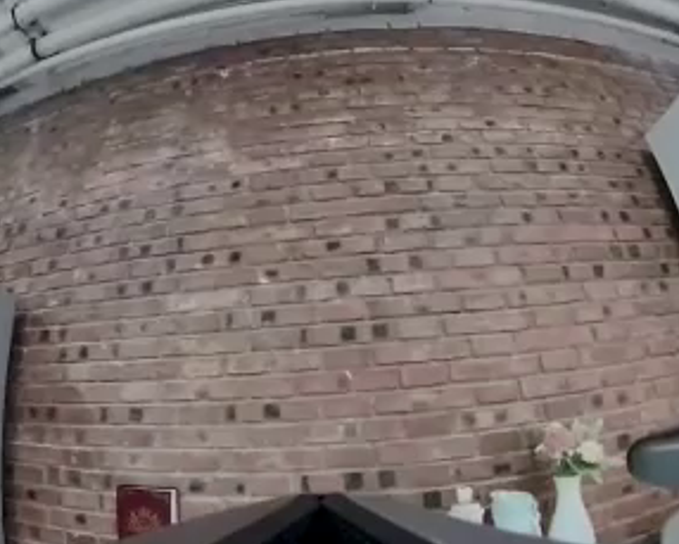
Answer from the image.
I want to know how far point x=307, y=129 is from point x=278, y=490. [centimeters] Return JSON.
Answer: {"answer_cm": 103.0}
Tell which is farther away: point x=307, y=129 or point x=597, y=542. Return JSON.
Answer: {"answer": "point x=307, y=129"}
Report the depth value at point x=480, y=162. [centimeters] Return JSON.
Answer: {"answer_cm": 104.7}
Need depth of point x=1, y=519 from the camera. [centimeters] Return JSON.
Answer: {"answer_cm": 59.6}
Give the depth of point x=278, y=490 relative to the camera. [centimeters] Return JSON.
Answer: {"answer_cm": 72.2}
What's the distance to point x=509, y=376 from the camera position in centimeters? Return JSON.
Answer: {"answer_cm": 81.4}
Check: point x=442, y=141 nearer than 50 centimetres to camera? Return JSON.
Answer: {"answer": false}
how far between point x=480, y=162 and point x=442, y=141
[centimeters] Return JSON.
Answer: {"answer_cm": 13.2}
